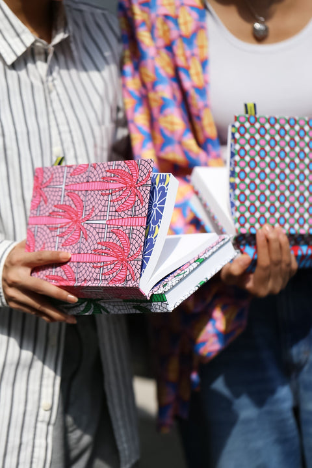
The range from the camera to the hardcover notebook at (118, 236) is 963 mm.
